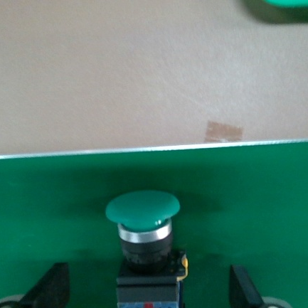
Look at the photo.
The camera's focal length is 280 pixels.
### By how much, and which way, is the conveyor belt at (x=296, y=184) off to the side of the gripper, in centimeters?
8 centimeters right.

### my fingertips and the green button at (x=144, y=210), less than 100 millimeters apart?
Yes.

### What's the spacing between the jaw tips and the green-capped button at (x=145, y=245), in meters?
0.03 meters.

